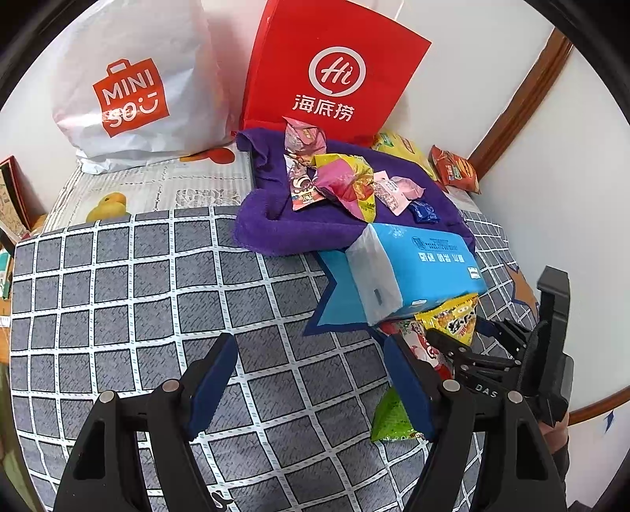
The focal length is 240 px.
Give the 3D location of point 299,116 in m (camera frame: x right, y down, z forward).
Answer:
(-0.017, -0.236, 0.309)

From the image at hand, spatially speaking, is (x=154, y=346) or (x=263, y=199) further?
(x=263, y=199)

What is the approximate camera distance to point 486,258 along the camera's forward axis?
1.240ft

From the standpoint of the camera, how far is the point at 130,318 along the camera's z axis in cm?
15.5

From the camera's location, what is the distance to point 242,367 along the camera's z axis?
17.0cm

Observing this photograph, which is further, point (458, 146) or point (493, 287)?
point (458, 146)

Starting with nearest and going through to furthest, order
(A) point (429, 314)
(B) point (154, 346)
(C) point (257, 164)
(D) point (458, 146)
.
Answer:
1. (B) point (154, 346)
2. (A) point (429, 314)
3. (C) point (257, 164)
4. (D) point (458, 146)

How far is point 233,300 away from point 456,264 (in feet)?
0.747

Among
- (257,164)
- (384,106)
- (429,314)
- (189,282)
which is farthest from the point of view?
(384,106)

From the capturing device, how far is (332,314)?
21.7cm

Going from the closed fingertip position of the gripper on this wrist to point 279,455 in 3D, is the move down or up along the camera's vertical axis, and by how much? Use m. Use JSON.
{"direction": "down", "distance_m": 0.094}

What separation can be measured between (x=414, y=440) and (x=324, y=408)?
0.093m

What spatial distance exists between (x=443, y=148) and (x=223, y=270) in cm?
66.7

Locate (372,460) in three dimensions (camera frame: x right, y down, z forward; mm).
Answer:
(50, 150, 147)

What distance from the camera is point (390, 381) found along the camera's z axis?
0.199 metres

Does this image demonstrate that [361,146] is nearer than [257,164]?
No

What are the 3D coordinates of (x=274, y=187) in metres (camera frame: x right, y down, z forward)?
(-0.044, -0.104, 0.278)

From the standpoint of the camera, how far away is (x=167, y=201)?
23.2 centimetres

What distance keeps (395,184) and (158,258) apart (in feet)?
1.116

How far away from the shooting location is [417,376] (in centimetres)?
7.7

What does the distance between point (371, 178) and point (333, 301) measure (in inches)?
6.33

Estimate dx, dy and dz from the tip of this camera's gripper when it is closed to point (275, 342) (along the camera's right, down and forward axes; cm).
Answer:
(-2.8, 2.1, 5.7)

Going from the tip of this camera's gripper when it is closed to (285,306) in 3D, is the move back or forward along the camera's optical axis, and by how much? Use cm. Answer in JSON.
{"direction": "forward", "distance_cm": 7.8}

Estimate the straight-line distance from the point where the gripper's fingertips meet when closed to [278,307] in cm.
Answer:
8.1

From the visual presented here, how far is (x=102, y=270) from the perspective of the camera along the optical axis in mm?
161

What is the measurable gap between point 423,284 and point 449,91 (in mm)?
530

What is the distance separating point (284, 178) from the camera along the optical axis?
30.2cm
